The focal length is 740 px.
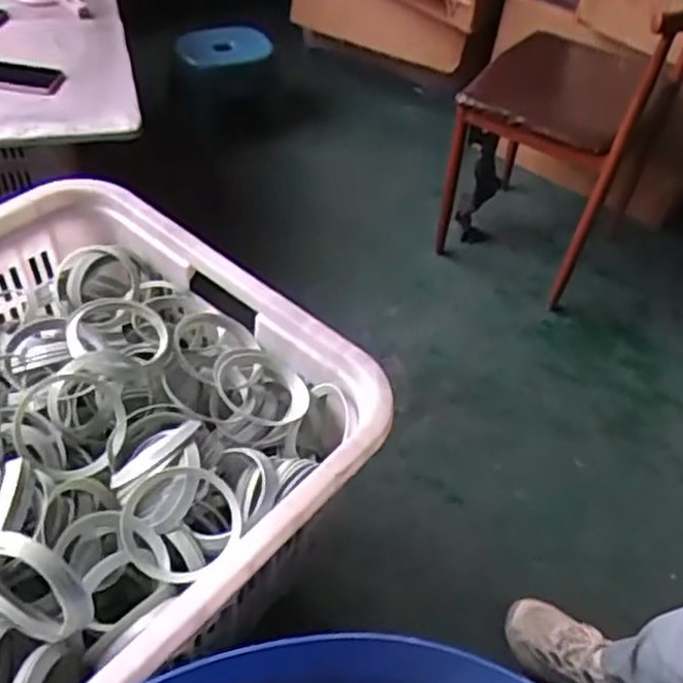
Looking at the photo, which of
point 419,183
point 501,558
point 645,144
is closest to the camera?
point 501,558

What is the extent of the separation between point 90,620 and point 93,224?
1.731 feet

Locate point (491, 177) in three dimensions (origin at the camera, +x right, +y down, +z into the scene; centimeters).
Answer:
(33.9, -36.8, 168.3)

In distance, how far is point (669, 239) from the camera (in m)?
1.692

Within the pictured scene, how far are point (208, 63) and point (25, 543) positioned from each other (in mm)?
1371

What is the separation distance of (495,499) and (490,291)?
46.7cm

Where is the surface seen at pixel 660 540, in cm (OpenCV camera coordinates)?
(55.5, 34.5, 125.8)

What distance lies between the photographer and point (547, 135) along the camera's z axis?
4.462ft

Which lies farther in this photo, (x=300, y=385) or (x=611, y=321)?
(x=611, y=321)

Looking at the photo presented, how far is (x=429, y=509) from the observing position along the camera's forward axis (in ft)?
4.329

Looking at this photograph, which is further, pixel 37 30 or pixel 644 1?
pixel 644 1

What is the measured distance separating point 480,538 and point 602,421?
372 mm

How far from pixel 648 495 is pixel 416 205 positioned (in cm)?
84.9

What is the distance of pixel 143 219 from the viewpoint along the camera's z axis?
949 millimetres

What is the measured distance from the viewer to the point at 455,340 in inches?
59.98

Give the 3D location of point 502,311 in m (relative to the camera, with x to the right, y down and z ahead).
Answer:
(0.349, -0.065, 1.592)

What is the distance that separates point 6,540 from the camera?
2.029 feet

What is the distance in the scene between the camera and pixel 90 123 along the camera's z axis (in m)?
1.249

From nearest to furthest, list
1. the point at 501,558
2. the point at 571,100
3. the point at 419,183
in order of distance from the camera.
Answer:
1. the point at 501,558
2. the point at 571,100
3. the point at 419,183

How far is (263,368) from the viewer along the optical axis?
0.909 m

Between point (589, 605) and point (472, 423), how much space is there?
0.395m

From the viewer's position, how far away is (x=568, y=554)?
1.266m

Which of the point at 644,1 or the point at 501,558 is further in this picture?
the point at 644,1
